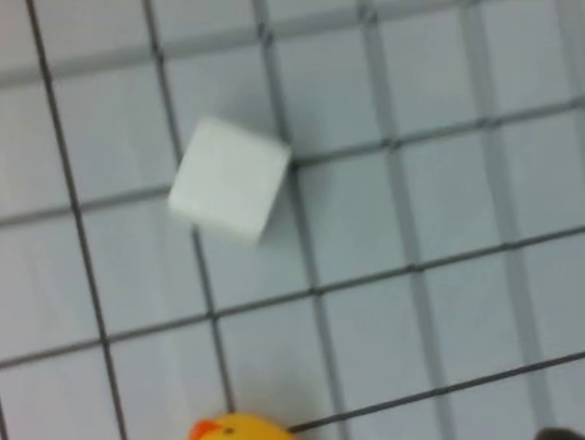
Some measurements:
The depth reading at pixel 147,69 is 363 millimeters.
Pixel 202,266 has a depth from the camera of 360 millimeters.
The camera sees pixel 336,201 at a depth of 370 millimeters.
